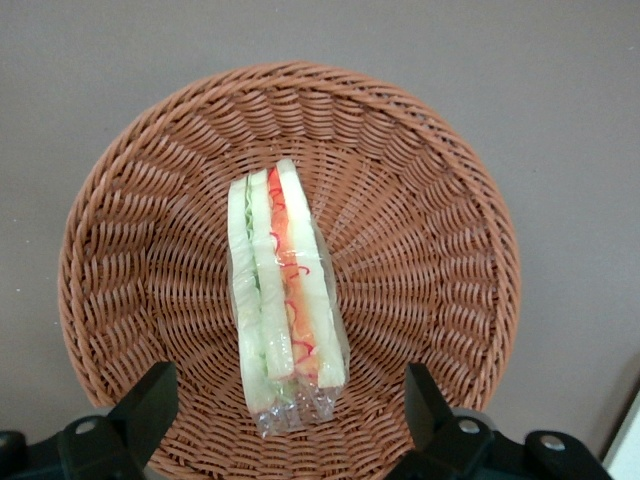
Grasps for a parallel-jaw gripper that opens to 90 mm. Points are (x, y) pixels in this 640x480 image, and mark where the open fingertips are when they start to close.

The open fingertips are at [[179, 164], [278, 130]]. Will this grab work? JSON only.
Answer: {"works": false, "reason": "misses"}

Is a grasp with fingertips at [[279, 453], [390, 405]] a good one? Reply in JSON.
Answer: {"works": false, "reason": "misses"}

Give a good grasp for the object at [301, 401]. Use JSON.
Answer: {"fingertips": [[220, 345], [351, 271]]}

